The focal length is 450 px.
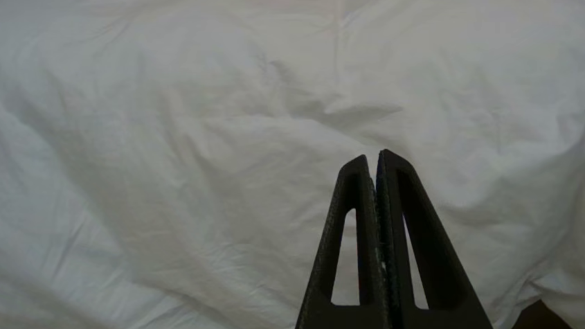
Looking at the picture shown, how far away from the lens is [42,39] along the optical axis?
1.989 ft

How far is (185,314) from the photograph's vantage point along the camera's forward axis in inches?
24.48

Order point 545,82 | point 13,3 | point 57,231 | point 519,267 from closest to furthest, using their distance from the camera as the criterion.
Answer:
point 545,82, point 519,267, point 57,231, point 13,3

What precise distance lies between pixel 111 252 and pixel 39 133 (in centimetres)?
16.9

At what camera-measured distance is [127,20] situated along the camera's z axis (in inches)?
24.63

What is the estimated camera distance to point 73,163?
22.68 inches

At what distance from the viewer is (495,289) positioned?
1.732 feet

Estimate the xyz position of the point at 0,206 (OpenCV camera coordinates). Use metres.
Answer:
(-0.359, 0.053, 0.590)

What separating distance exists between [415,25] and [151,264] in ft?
1.454

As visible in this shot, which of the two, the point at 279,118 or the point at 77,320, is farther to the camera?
the point at 77,320

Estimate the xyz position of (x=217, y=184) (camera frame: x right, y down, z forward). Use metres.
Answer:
(-0.086, 0.024, 0.542)

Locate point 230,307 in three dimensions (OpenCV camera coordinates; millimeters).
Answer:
(-78, 184, 582)

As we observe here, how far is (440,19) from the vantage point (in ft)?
1.811

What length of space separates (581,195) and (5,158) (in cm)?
68.9

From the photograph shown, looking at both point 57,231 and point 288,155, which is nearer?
point 288,155

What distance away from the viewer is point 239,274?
570 millimetres

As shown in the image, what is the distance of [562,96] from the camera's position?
0.477 m

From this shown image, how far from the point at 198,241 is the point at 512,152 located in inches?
14.92

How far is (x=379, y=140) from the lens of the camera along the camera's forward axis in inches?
20.13

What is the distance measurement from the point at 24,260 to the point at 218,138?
0.298 metres

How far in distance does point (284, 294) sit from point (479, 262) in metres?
0.245

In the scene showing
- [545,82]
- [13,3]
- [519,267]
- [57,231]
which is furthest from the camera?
[13,3]

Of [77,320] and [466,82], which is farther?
[77,320]
